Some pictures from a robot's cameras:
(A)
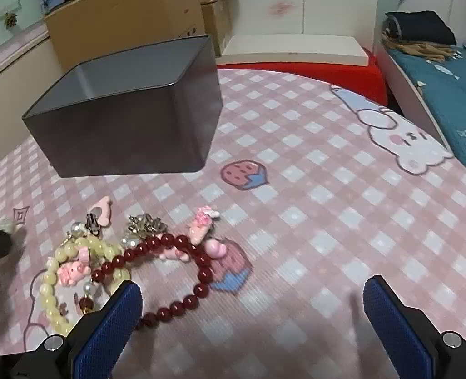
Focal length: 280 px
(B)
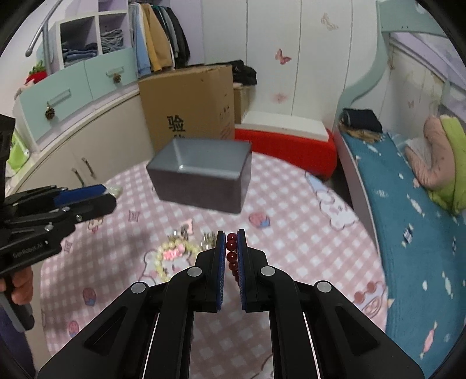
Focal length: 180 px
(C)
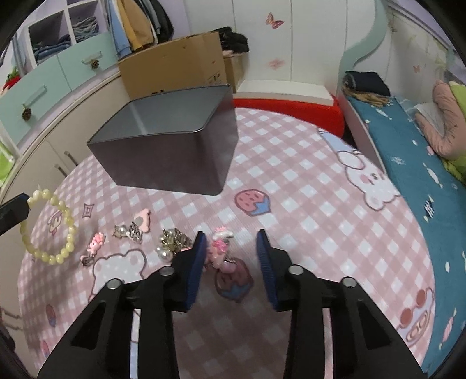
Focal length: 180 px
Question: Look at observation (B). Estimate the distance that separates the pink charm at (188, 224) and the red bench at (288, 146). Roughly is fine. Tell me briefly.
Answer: About 113 cm.

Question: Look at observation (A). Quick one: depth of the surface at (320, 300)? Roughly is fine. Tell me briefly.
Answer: Estimated at 13 cm.

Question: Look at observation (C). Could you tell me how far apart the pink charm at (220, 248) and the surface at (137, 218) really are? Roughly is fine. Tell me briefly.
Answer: Close to 9 cm.

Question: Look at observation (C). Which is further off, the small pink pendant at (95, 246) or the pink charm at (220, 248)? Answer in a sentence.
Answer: The small pink pendant is more distant.

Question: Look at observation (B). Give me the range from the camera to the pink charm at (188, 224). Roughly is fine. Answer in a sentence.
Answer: It's 25 cm away.

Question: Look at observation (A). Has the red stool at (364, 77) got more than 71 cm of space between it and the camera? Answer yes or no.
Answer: Yes

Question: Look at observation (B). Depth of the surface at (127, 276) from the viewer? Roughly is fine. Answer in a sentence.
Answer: That's 20 cm.

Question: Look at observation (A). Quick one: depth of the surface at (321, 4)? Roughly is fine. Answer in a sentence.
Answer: That's 114 cm.

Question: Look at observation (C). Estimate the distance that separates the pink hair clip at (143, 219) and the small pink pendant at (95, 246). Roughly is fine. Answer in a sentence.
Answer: That's roughly 7 cm.

